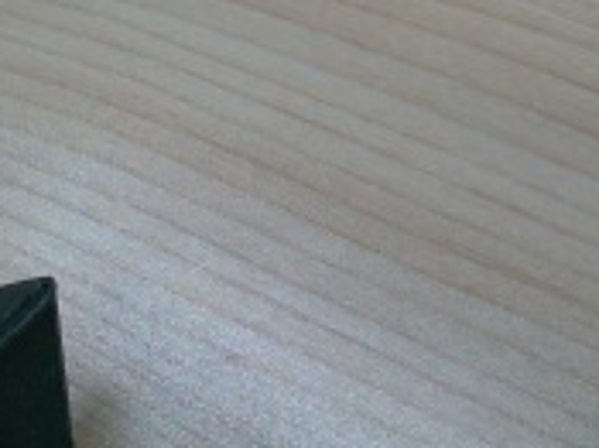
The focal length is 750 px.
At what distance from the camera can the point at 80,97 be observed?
0.425 feet

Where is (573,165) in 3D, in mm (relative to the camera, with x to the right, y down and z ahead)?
(44, -9, 119)

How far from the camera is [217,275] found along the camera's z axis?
4.39 inches

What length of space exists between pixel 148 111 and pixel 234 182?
2.1 centimetres

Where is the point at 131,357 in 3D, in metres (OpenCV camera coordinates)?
(-0.024, 0.019, 0.105)

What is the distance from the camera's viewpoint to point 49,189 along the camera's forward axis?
0.12 m

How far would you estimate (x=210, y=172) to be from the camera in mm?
121

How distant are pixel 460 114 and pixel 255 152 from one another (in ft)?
0.12

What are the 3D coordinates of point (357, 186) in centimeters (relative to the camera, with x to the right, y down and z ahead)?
(0.9, -0.6, 11.9)

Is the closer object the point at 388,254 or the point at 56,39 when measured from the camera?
the point at 388,254

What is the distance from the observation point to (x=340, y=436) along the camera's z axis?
98mm

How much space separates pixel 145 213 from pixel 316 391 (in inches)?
1.55

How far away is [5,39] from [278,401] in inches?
3.33

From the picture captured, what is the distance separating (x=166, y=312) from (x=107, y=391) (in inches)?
0.54

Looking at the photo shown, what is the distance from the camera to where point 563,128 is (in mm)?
123

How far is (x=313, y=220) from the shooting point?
116mm

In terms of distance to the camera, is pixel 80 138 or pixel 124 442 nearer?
pixel 124 442

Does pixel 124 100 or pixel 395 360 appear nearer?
pixel 395 360

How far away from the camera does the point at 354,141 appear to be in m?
0.12

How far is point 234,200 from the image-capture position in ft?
0.39

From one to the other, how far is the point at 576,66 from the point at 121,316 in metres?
0.09
